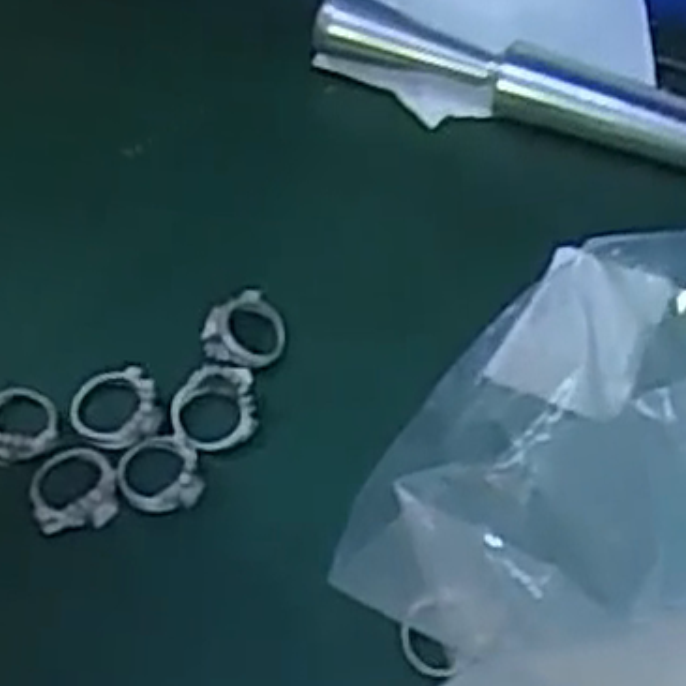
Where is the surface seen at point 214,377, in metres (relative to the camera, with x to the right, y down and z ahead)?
(-0.035, 0.009, 0.380)

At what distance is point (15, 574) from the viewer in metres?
0.353

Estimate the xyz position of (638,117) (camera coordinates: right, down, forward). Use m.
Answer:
(0.091, -0.070, 0.423)

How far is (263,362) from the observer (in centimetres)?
39.1

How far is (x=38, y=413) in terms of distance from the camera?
1.242 feet

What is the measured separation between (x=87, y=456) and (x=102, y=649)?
0.056 metres

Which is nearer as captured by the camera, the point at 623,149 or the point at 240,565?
the point at 240,565

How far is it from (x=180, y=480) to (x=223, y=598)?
35 mm

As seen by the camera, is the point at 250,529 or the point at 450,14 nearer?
the point at 250,529

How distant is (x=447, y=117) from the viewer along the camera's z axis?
0.447 meters

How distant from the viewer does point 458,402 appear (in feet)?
1.051

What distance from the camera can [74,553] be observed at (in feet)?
1.177

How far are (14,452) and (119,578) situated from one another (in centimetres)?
4.6

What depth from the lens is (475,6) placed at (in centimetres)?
45.5

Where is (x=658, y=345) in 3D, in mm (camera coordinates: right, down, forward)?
(68, 1, 295)

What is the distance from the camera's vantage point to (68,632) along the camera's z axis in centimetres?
34.1

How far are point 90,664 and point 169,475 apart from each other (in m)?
0.055

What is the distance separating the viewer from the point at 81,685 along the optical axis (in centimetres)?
33.0

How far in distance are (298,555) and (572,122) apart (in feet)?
0.561

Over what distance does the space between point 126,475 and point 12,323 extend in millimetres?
58

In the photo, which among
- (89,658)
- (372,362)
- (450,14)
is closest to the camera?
(89,658)

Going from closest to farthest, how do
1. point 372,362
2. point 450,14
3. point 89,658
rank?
point 89,658
point 372,362
point 450,14
